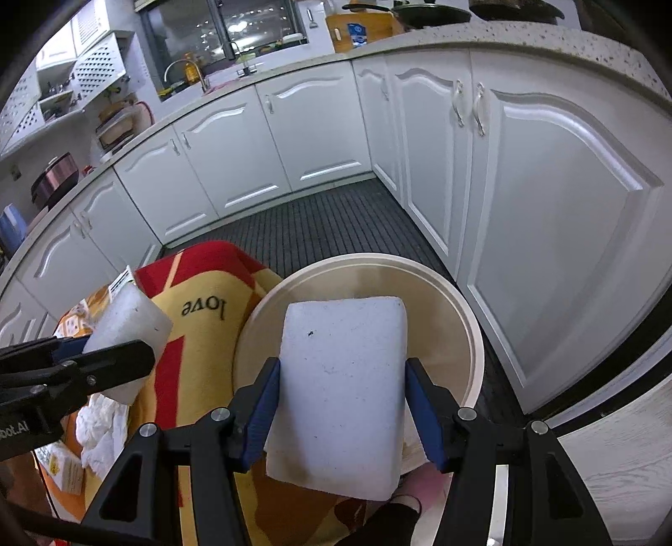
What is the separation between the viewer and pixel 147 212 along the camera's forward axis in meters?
1.181

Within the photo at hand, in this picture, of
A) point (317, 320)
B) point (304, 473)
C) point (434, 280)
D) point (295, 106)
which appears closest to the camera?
point (304, 473)

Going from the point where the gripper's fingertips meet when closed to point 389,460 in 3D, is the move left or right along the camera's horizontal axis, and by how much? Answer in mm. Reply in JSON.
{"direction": "right", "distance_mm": 17}

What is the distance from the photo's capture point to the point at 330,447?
0.086 meters

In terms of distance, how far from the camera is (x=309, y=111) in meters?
1.009

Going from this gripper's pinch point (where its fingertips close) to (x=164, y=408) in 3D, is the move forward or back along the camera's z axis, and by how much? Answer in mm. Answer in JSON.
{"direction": "forward", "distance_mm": 44}

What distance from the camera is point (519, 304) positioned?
1.448 ft

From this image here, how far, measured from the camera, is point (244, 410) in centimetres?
7.5

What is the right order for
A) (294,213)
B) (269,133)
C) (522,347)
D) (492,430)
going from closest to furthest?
(492,430) → (522,347) → (269,133) → (294,213)

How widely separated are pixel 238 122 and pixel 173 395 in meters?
1.273

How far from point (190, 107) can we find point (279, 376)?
4.483ft

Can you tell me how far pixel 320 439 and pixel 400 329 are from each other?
0.054 metres

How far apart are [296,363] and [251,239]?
1.241 metres

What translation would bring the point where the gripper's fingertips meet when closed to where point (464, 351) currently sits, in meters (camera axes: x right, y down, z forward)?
(0.132, 0.019, 0.118)

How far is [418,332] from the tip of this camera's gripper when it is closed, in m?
0.263

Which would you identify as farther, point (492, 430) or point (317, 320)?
point (317, 320)

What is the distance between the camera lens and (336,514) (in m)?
0.356

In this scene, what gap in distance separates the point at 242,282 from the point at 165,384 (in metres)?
0.152

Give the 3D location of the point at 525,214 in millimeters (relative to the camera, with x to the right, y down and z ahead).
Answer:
(323, -145, 344)

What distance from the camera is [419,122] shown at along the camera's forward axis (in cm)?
58.0

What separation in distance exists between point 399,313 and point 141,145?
1.533 metres

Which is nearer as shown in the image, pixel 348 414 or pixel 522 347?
pixel 348 414

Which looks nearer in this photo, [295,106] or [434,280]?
[434,280]

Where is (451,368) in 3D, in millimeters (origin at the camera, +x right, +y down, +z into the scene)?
(142, 87, 295)

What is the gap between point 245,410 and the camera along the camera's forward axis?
0.075 meters

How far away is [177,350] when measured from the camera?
0.688ft

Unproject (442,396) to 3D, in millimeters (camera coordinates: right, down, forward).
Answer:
(36, 34, 80)
